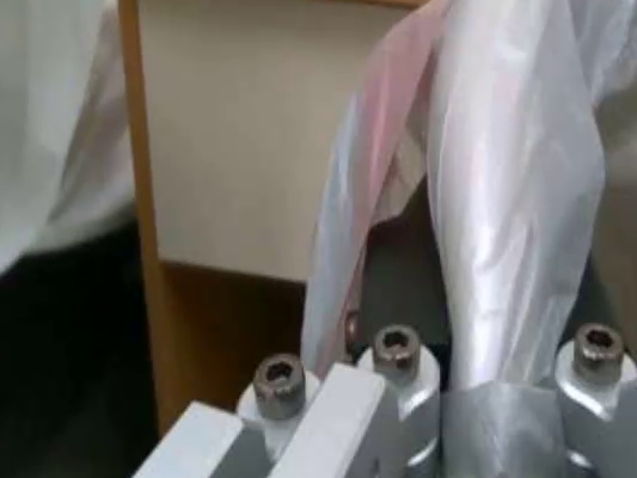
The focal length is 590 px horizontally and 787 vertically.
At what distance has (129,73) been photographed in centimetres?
39.5

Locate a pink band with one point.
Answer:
[393, 90]

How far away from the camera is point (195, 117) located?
0.392 metres

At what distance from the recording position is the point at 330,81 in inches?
13.92

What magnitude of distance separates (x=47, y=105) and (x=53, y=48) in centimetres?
1.9

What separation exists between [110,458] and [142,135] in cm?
40.1

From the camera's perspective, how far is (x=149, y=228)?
438mm

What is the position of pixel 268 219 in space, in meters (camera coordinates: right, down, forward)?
(-0.032, -0.010, 0.404)

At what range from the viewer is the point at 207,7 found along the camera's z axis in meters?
0.361

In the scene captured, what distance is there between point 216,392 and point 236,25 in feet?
0.963

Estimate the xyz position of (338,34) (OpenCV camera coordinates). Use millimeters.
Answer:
(12, -90, 342)

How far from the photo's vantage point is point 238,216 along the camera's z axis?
1.347ft

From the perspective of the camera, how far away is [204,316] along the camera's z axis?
526 mm

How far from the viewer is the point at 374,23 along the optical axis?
0.333 metres
